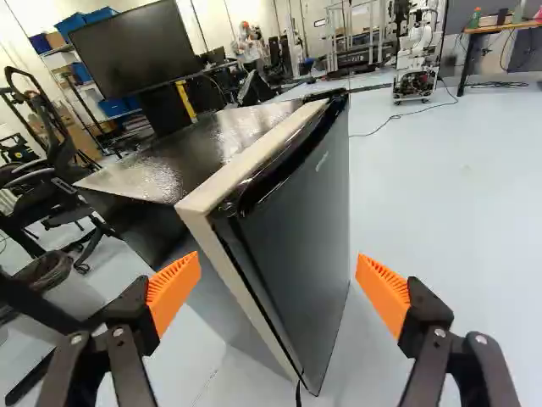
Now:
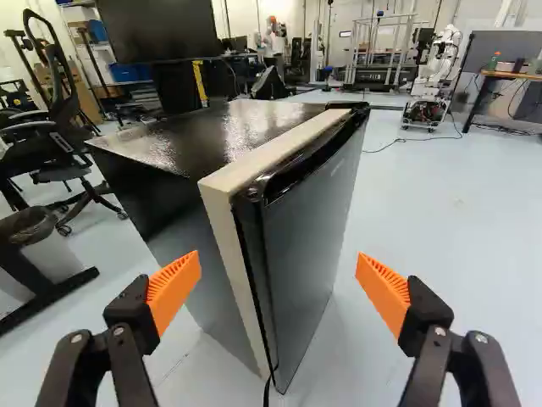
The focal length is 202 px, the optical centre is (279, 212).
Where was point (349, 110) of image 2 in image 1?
[326, 100]
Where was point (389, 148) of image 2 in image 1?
[385, 127]
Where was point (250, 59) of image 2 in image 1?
[231, 68]
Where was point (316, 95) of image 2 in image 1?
[301, 89]
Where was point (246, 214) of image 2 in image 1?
[227, 231]
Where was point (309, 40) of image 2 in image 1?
[285, 37]
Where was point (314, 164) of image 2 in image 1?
[294, 164]
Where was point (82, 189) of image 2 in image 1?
[93, 226]
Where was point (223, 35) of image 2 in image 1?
[201, 50]
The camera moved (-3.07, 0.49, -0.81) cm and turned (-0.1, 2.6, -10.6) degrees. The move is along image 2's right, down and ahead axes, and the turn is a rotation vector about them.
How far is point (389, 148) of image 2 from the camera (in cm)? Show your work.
In image 1: (385, 127)
Lens distortion: small
Corrected for the turn = (385, 127) rotated by (0.1, -2.6, 10.6) degrees = (387, 148)
Parallax in x = 387 - 389 = -2 px, too small to triangulate
Depth by eye ≈ 233.4 cm
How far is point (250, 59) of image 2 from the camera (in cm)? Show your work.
In image 1: (231, 68)
Lens distortion: small
Corrected for the turn = (231, 68) rotated by (0.1, -2.6, 10.6) degrees = (249, 59)
Parallax in x = 249 - 250 = -1 px, too small to triangulate
Depth by eye ≈ 549.7 cm
